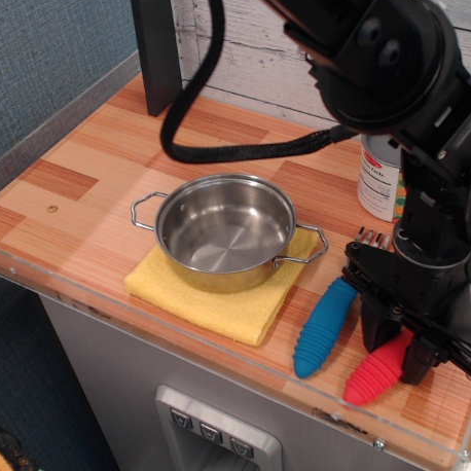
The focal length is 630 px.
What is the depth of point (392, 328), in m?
0.399
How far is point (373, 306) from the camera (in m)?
0.366
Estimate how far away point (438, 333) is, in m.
0.346
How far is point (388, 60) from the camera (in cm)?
19.0
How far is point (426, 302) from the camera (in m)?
0.332
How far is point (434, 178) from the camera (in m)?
0.300
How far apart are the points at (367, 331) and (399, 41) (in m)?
0.232
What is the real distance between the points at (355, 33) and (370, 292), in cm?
21.7
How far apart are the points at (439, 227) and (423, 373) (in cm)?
10.9
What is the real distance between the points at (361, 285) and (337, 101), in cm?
19.0
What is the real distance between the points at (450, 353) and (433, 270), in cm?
6.6
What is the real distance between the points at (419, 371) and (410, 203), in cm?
11.4
